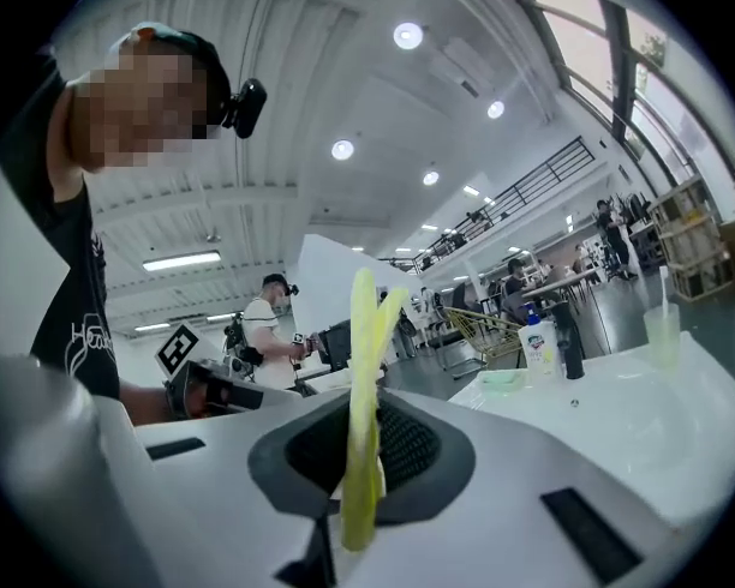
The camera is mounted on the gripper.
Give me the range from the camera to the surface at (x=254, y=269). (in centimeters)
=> Somewhere near 327.1 cm.
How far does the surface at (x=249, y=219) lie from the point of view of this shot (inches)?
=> I'd say 84.0 in.
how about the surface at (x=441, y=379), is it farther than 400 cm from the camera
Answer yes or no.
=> no
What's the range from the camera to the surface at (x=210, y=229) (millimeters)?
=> I'd estimate 1993 mm.
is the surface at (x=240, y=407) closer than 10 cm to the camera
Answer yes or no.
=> no
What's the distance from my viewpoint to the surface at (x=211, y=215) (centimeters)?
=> I'd estimate 179.3 cm.
